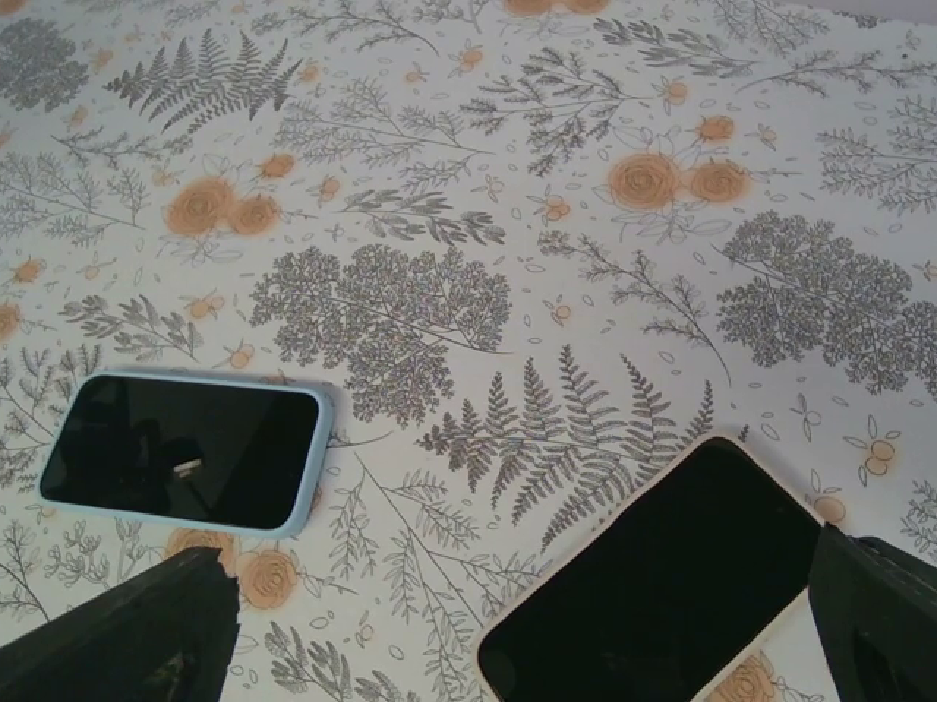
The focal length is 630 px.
### In standard image coordinates, is the x value of the phone case near (715,435) greater than half the image width?
yes

### Pulling the light blue case near (297,518) to centre it in the picture: is the leading edge its left or right side?
right

